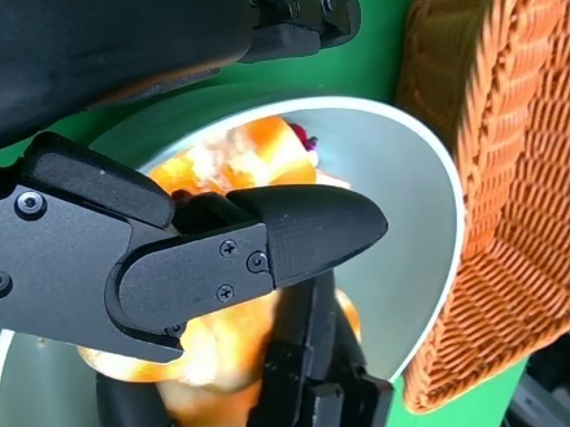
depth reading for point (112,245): 104 mm
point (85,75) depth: 74 mm
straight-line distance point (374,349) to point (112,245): 208 mm
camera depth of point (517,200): 397 mm
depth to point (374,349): 282 mm
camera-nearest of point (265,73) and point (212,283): point (212,283)
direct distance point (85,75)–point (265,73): 181 mm
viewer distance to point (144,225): 110 mm
